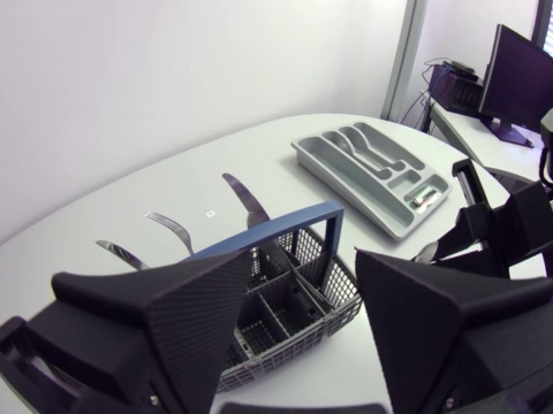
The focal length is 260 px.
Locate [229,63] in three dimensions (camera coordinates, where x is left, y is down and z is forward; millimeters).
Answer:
(140, -397, 646)

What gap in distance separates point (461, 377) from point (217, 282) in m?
0.069

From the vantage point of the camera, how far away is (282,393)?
298 mm

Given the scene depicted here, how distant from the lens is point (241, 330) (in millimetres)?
354

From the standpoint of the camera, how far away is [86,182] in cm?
56.8

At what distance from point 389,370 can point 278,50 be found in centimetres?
83.9

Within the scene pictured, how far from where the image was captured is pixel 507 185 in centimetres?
141.5

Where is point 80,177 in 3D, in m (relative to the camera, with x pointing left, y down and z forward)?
(0.524, -0.064, 0.546)

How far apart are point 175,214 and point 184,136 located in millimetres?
277

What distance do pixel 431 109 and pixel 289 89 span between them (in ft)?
2.847

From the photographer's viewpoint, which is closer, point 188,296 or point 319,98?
point 188,296

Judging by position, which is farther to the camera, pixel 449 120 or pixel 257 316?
pixel 449 120

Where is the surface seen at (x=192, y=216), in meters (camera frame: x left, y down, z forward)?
(0.176, 0.022, 0.532)

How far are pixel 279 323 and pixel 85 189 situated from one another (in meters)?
0.627

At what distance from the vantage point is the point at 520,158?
799mm

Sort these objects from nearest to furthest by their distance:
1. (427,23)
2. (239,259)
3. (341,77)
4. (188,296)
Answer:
(188,296), (239,259), (341,77), (427,23)

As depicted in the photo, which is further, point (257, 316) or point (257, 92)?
point (257, 92)

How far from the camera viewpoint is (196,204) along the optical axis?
1.839 ft

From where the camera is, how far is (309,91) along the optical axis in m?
0.896

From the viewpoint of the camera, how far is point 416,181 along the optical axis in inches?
23.54

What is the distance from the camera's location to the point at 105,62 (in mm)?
435

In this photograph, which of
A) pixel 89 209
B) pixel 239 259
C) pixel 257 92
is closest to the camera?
pixel 239 259

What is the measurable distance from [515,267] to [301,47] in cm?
90.9
